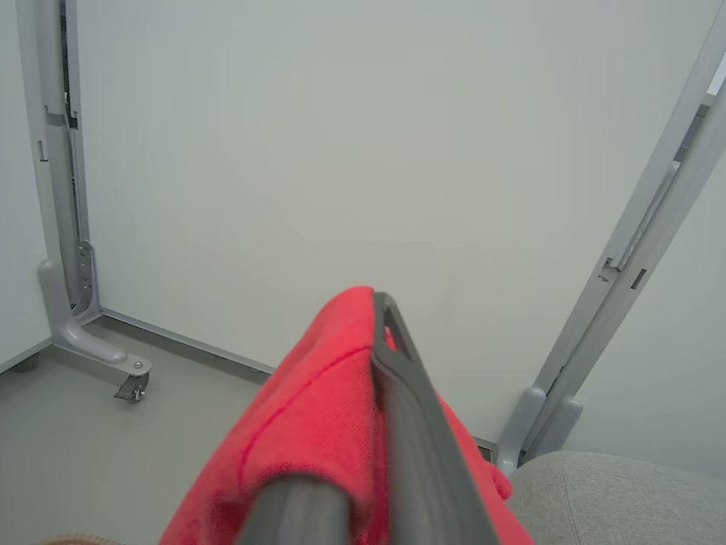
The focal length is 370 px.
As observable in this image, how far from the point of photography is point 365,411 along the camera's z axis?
72 mm

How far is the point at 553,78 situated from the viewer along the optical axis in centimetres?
50.8

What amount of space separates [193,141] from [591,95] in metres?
0.629

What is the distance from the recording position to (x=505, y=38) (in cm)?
50.1

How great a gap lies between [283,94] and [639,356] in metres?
0.725

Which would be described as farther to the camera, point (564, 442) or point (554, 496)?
point (564, 442)

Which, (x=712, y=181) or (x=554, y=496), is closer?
(x=554, y=496)

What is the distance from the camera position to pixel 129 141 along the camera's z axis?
673 millimetres

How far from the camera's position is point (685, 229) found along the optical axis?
539 mm

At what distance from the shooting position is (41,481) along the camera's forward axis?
556mm

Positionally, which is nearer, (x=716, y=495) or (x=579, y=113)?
(x=716, y=495)

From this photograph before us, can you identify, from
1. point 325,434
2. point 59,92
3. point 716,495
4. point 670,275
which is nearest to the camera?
point 325,434

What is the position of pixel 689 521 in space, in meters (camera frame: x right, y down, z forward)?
(0.308, 0.235, 0.339)

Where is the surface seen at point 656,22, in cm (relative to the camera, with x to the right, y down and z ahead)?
(37.4, -31.9, 46.1)

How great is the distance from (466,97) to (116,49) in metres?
0.593

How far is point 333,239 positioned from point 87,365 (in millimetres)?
615

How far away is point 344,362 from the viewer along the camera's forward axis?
7.9 centimetres

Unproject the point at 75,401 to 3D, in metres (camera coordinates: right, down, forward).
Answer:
(-0.562, 0.253, 0.698)

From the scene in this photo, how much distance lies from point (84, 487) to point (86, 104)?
2.184 feet

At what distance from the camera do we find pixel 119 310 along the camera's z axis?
32.77 inches

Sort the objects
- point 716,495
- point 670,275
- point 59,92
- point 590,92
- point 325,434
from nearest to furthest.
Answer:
point 325,434
point 716,495
point 590,92
point 670,275
point 59,92

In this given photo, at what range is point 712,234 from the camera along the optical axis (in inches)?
20.93

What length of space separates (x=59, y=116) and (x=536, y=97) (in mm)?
795
